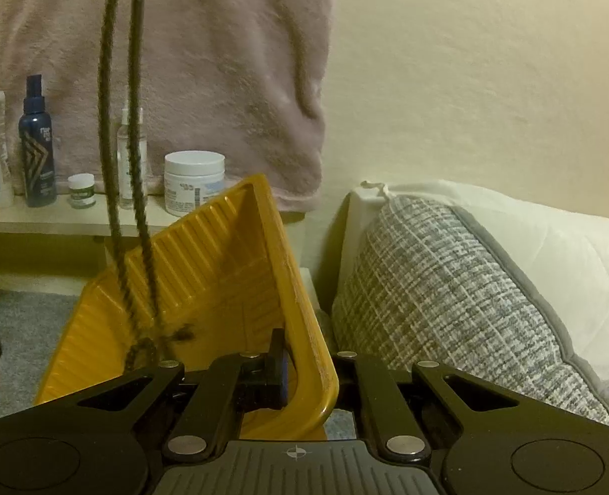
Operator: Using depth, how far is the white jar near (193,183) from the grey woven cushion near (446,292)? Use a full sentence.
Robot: Measured in 3D, the distance from the white jar near (193,183) to the grey woven cushion near (446,292) is 247 mm.
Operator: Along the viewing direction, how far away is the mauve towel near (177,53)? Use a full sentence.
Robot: Along the camera's viewing axis, the mauve towel near (177,53) is 340 mm out.
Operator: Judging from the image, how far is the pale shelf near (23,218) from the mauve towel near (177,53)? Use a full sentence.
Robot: Measured point to point, the pale shelf near (23,218) and the mauve towel near (177,53) are 244 mm apart.
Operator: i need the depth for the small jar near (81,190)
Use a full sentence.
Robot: From where the picture was taken, the small jar near (81,190) is about 349 mm away.
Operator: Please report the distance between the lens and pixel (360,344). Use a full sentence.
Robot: The image puts pixel (360,344) at a depth of 305 mm.
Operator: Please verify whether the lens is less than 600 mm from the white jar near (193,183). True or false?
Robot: True
